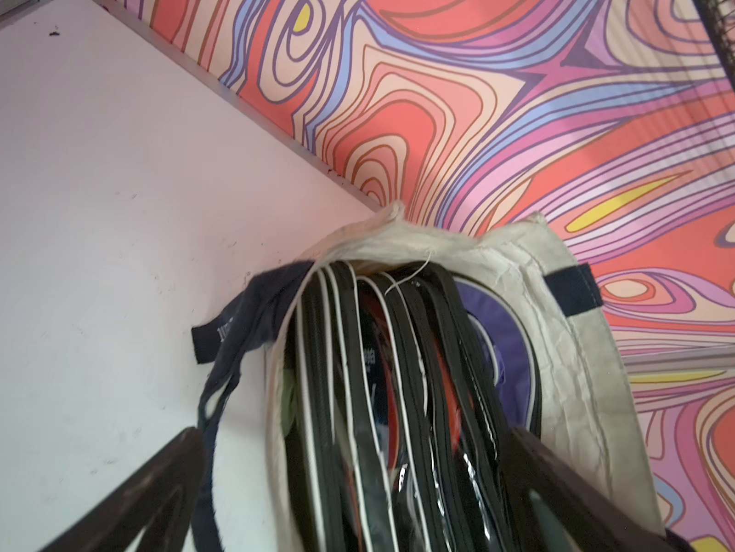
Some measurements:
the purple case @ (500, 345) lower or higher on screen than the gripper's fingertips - Higher
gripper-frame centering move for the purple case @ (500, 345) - Right: 14.7 cm, down: 10.7 cm
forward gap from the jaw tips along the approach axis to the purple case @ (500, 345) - 17.5 cm
